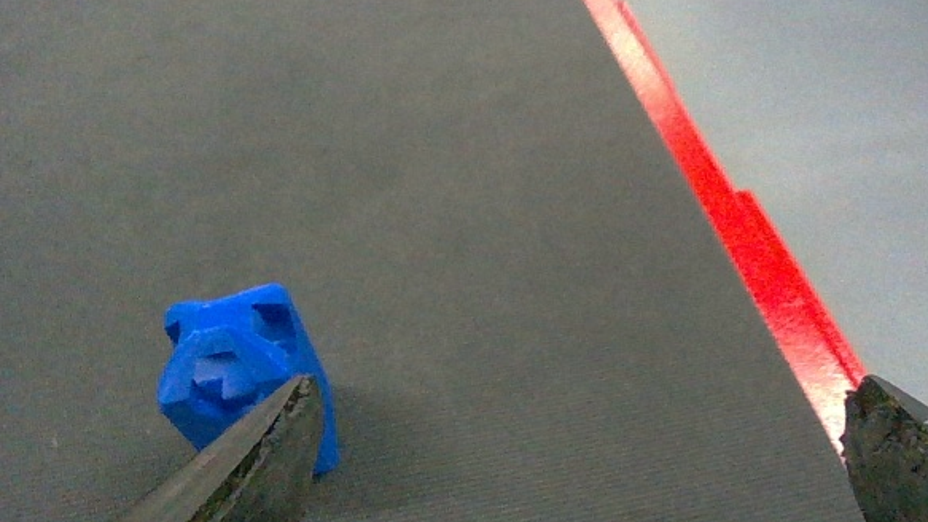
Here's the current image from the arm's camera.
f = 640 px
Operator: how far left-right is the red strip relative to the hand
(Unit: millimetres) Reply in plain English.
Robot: Close to 140 mm right.
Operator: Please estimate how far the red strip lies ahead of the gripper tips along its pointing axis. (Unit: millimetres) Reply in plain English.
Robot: Approximately 170 mm.
